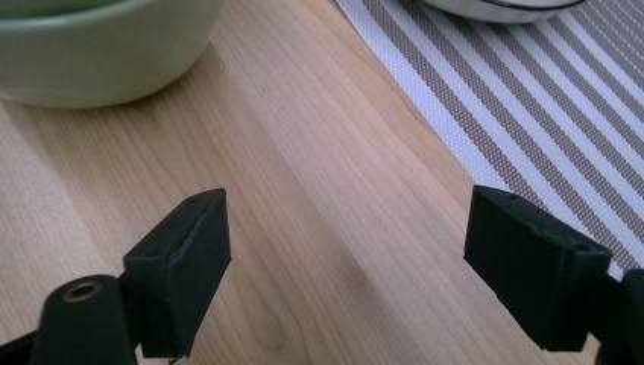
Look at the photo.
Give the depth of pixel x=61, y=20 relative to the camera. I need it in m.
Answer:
About 0.072 metres from the camera.
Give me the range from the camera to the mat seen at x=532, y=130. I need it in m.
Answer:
The mat seen at x=532, y=130 sits about 0.178 metres away.
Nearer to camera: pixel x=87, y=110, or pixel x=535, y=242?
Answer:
The nearer one is pixel x=535, y=242.
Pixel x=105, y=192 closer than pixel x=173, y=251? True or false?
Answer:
false
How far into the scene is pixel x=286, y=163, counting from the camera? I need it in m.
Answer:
Depth: 0.142 metres.
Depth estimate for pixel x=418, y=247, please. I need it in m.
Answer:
Roughly 0.141 metres from the viewpoint.
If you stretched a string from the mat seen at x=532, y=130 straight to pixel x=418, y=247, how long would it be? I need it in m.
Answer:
It comes to 0.099 metres.
